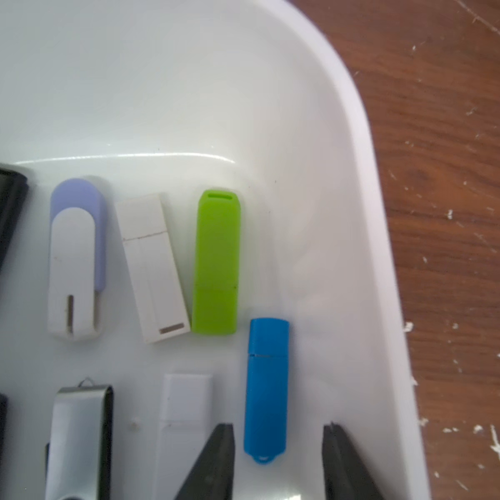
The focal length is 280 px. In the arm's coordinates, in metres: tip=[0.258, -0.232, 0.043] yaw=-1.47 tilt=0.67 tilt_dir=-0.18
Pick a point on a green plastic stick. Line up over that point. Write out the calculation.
Green plastic stick: at (214, 315)
Spot straight below the gripper: (270, 407)
Offset right in the image ≈ -0.023 m
Offset up in the image ≈ 0.034 m
Image right, in the arm's axes = (cos(yaw), sin(yaw)) = (cos(-1.47), sin(-1.47)) = (0.101, -0.995)
Image up, in the arm's axes = (-sin(yaw), cos(yaw)) = (0.995, 0.101)
Move = offset right * image right + offset up * image up = -0.023 * (0.101, -0.995) + 0.034 * (0.995, 0.101) = (0.032, 0.026) m
New position = tip + move = (0.258, -0.232) + (0.032, 0.026) = (0.290, -0.206) m
Length of the move = sqrt(0.032^2 + 0.026^2) = 0.041 m
Lined up to begin with (within 0.02 m)? 0.041 >= 0.02, so no
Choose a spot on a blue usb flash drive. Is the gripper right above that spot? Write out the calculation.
Blue usb flash drive: at (267, 365)
Spot straight below the gripper: (270, 407)
Offset right in the image ≈ -0.001 m
Offset up in the image ≈ 0.015 m
Image right, in the arm's axes = (cos(yaw), sin(yaw)) = (cos(-1.47), sin(-1.47)) = (0.101, -0.995)
Image up, in the arm's axes = (-sin(yaw), cos(yaw)) = (0.995, 0.101)
Move = offset right * image right + offset up * image up = -0.001 * (0.101, -0.995) + 0.015 * (0.995, 0.101) = (0.015, 0.003) m
New position = tip + move = (0.258, -0.232) + (0.015, 0.003) = (0.273, -0.229) m
Length of the move = sqrt(0.015^2 + 0.003^2) = 0.015 m
Lined up (within 0.02 m)? 0.015 < 0.02, so yes
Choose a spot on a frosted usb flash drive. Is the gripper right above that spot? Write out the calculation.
Frosted usb flash drive: at (78, 216)
Spot straight below the gripper: (270, 407)
Offset right in the image ≈ -0.077 m
Offset up in the image ≈ 0.071 m
Image right, in the arm's axes = (cos(yaw), sin(yaw)) = (cos(-1.47), sin(-1.47)) = (0.101, -0.995)
Image up, in the arm's axes = (-sin(yaw), cos(yaw)) = (0.995, 0.101)
Move = offset right * image right + offset up * image up = -0.077 * (0.101, -0.995) + 0.071 * (0.995, 0.101) = (0.063, 0.084) m
New position = tip + move = (0.258, -0.232) + (0.063, 0.084) = (0.321, -0.148) m
Length of the move = sqrt(0.063^2 + 0.084^2) = 0.105 m
Lined up (within 0.02 m)? 0.105 >= 0.02, so no
